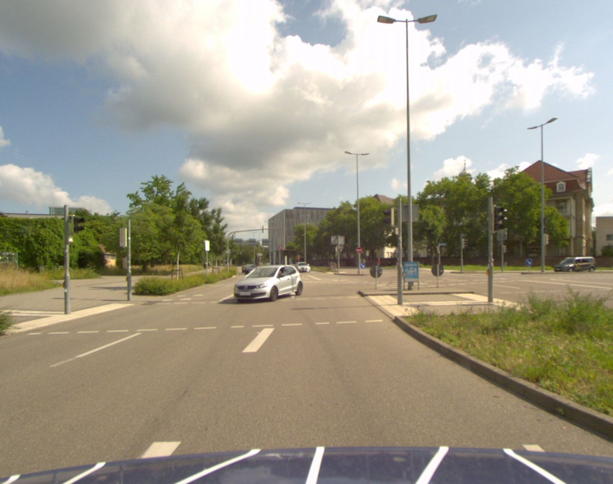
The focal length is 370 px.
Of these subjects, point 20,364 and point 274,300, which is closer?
point 20,364

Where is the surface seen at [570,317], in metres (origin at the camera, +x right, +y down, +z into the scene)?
(5.02, 1.45, 6.65)

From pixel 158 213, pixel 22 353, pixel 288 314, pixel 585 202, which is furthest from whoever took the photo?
pixel 585 202

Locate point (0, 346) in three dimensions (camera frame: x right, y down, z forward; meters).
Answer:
(-6.73, 2.34, 8.23)

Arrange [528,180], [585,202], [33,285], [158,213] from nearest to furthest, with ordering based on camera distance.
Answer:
[33,285]
[158,213]
[528,180]
[585,202]

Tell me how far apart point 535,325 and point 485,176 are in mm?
72207

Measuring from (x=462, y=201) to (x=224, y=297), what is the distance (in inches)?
2704

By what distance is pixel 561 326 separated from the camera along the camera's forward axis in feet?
22.5

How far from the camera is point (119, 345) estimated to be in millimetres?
7905

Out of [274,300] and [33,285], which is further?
[33,285]

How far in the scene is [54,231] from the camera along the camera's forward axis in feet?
127

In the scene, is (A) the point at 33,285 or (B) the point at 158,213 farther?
(B) the point at 158,213

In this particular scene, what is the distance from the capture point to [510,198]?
65.0 metres

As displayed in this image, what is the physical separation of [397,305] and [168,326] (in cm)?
715

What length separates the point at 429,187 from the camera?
246 feet

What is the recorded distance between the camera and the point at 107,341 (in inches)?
330

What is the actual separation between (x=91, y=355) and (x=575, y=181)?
90.2m

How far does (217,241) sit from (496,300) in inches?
996

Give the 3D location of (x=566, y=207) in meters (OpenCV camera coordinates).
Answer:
(53.76, -7.02, 73.97)

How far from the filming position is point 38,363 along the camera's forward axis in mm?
6660

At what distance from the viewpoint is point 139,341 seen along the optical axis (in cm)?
818

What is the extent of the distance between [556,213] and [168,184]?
2663 inches

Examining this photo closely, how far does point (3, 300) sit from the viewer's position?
52.0 ft
